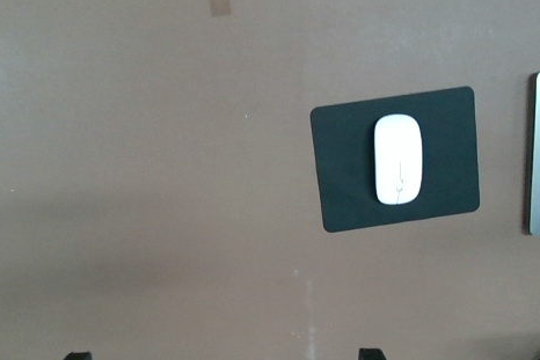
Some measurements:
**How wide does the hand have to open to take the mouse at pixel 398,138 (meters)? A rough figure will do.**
0.06 meters

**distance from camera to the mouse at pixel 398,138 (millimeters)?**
557 millimeters

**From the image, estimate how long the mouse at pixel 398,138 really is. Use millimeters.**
115 millimeters

